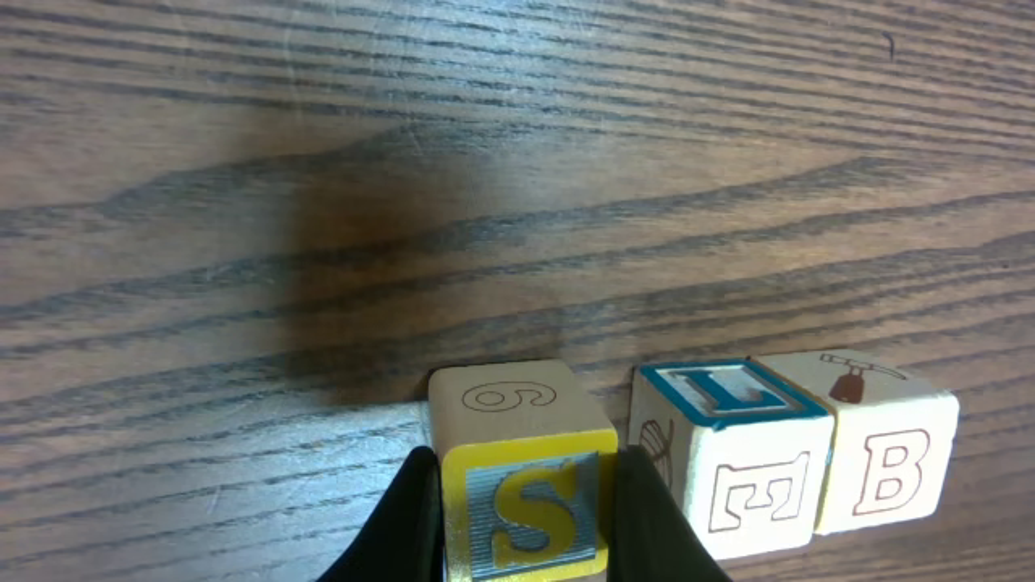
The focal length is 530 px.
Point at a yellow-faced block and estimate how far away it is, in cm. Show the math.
Position in the image: (523, 430)
Edge pixels: (442, 479), (611, 465)
Size in the image = sqrt((611 - 442)**2 + (479 - 465)**2) = 170 px
True size ~ 2.8 cm
Distance from the camera = focal length * true size / size in the image = 530 * 2.8 / 170 = 8.7 cm
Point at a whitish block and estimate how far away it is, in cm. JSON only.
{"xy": [731, 430], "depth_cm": 9.7}
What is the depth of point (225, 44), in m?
0.089
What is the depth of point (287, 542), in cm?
11.6
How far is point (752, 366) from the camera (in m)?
0.124
